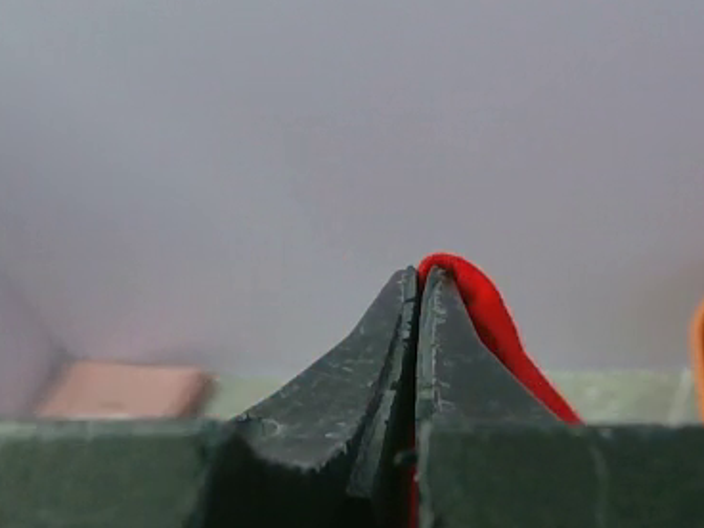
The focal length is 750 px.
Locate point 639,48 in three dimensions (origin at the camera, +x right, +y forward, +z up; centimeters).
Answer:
(22.0, 54.4, 16.5)

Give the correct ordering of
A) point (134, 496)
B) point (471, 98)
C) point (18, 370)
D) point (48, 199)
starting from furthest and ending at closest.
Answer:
point (18, 370) > point (48, 199) > point (471, 98) > point (134, 496)

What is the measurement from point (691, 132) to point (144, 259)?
2.047 ft

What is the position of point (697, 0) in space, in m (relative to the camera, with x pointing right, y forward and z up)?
(0.249, 0.503, 0.190)

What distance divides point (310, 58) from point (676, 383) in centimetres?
49.7

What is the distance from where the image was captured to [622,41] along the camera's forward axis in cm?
54.3

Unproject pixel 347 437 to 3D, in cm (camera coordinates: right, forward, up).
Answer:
(0.0, 7.3, -1.6)

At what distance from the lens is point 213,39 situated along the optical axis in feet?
2.172

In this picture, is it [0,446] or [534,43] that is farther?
[534,43]

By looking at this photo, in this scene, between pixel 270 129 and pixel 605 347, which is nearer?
pixel 270 129

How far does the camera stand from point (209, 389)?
100.2 centimetres

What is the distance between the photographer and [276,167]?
2.456ft

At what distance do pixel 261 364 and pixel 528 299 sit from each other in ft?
1.242

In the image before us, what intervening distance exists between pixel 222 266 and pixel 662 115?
51.3 cm

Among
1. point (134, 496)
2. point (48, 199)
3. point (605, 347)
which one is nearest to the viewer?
point (134, 496)

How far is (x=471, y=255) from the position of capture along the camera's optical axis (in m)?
0.752

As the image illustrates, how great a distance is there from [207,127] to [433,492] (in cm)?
73.3

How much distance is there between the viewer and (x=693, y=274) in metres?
0.684

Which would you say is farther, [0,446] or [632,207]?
[632,207]

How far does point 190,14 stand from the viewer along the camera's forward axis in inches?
25.62

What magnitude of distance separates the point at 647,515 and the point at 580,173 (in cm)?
64.7

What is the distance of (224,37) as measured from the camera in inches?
25.91

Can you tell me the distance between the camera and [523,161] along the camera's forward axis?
65.3 cm
